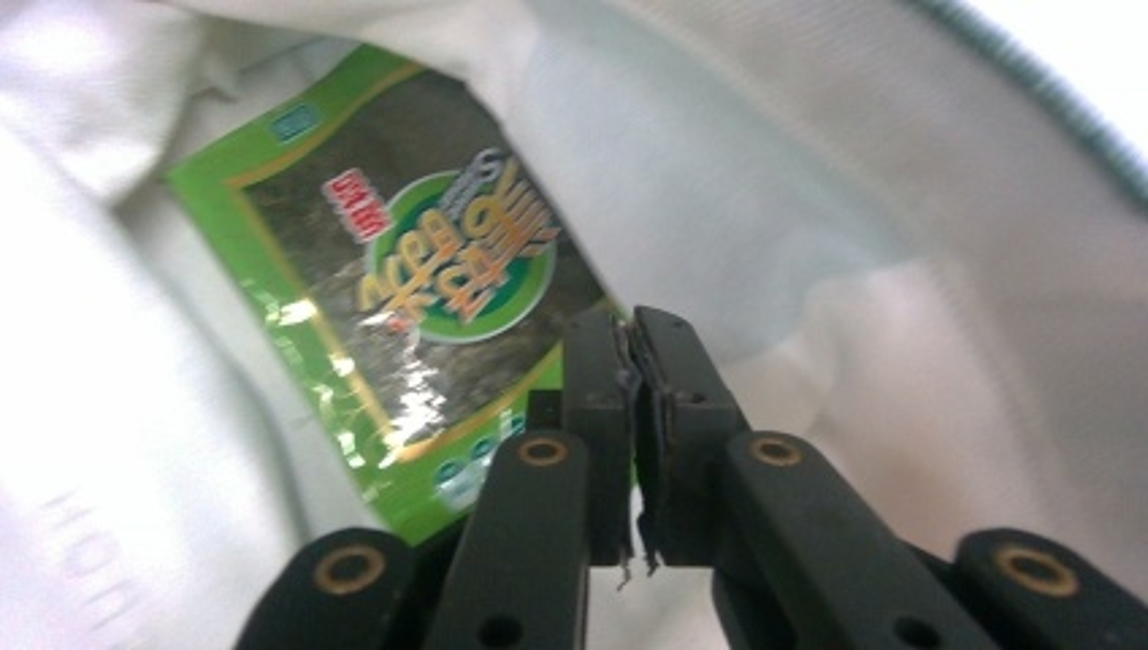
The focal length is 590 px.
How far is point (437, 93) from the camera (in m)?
0.175
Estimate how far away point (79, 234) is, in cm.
14.3
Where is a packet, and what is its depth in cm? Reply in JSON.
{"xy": [364, 201], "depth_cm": 16.5}
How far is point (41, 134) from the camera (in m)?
0.141
